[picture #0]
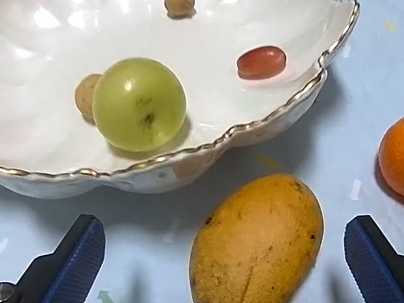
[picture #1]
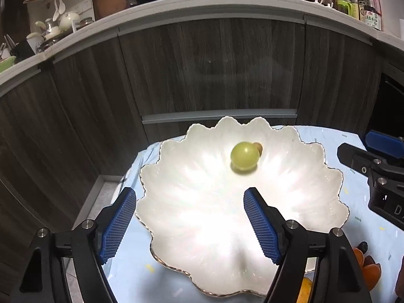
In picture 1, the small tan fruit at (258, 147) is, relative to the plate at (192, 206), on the right.
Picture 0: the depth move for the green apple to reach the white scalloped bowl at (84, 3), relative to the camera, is farther
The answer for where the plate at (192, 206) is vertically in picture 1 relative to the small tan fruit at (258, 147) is down.
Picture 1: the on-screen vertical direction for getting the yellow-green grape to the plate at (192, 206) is down
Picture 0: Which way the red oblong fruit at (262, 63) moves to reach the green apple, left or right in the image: left.
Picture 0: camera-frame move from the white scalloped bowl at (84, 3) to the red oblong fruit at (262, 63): 14.5 cm to the right, 6.8 cm down and 7.4 cm back
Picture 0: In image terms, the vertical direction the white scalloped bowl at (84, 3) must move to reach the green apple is down.
